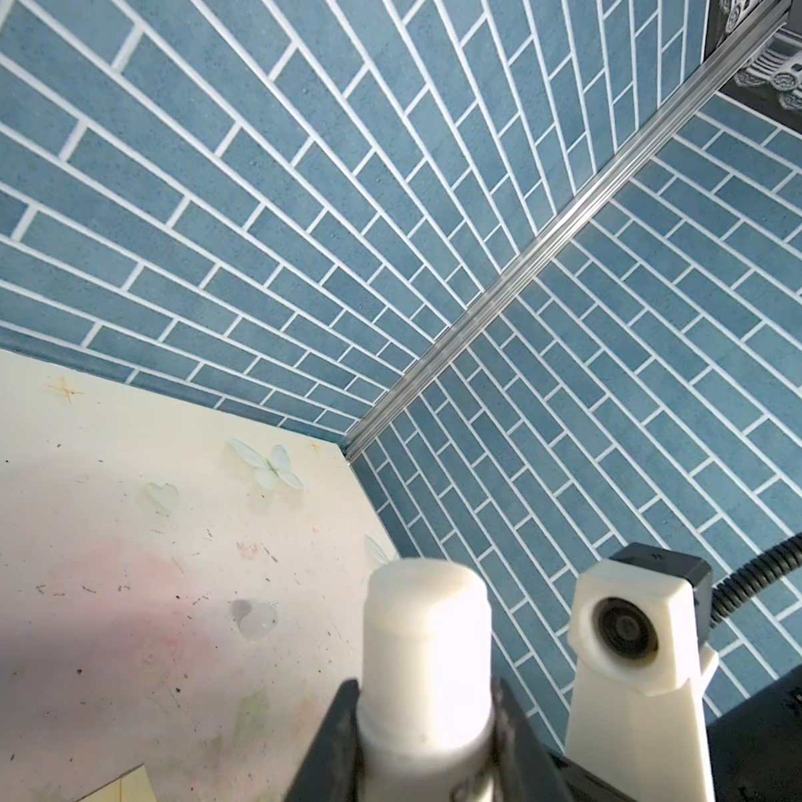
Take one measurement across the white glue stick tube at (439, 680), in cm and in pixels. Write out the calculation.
Physical span ≈ 2.1 cm
Edge pixels: (361, 680), (489, 680)
Span in the image = 489 − 361 = 128 px
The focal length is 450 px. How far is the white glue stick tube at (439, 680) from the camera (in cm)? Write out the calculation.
Distance = focal length × physical span / span in the image = 450 × 2.1 / 128 = 7.4 cm
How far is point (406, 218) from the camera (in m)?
0.595
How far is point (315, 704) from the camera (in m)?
0.436
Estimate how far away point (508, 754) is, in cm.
7.1
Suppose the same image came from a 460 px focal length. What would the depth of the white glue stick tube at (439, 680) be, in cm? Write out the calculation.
Distance = focal length × physical span / span in the image = 460 × 2.1 / 128 = 7.5 cm
